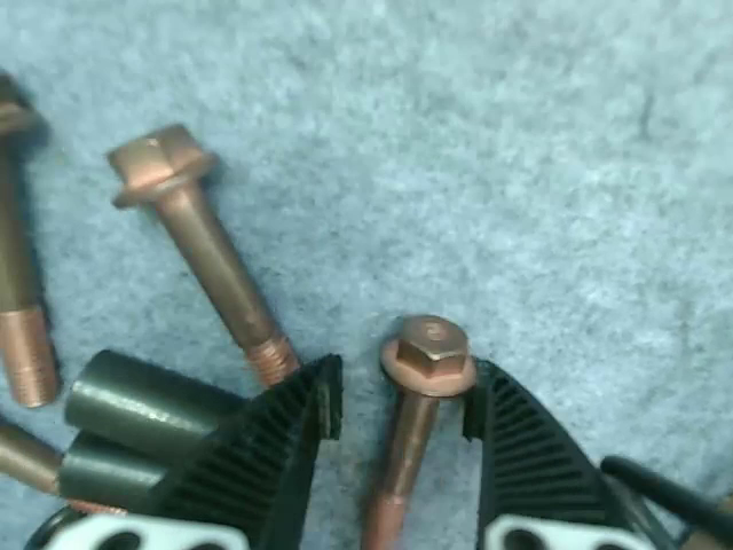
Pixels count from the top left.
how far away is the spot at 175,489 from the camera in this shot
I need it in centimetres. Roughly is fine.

Depth: 8 centimetres.

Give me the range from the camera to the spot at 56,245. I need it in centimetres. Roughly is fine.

The spot at 56,245 sits about 11 centimetres away.

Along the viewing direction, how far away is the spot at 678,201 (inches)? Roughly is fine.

The spot at 678,201 sits about 4 inches away.

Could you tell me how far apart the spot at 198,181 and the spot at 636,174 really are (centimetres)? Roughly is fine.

About 8 centimetres.

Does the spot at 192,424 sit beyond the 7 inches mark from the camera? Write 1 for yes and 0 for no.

0

